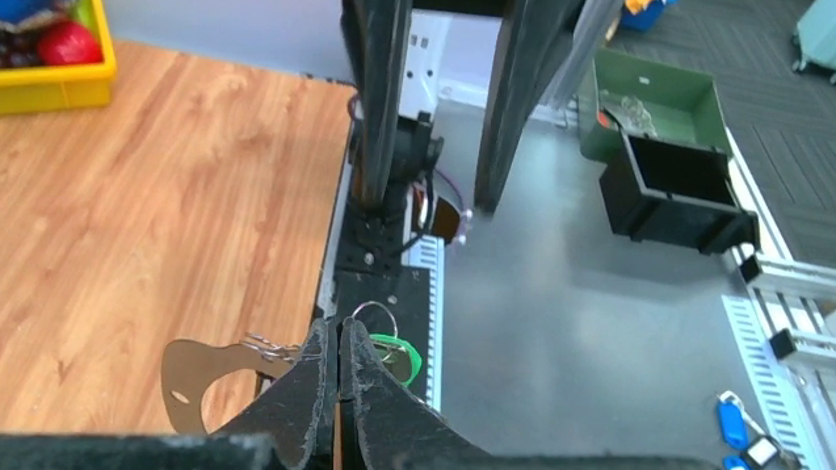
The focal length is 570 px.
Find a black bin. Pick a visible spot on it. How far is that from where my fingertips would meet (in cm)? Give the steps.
Where the fingertips would meet: pixel (338, 330), depth ≈ 14.9 cm
Black bin: pixel (671, 205), depth ≈ 64.6 cm
Ahead = object depth − fingertip depth = 64.6 − 14.9 = 49.7 cm
Right of the fingertips ≈ 37.7 cm
Down from the fingertips ≈ -8.4 cm
Straight-line distance = √(ahead² + right² + down²) = √(49.7² + 37.7² + (-8.4)²) = 62.9 cm
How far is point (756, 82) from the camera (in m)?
2.73
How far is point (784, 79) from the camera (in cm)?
280.6
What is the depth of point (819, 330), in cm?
65.5
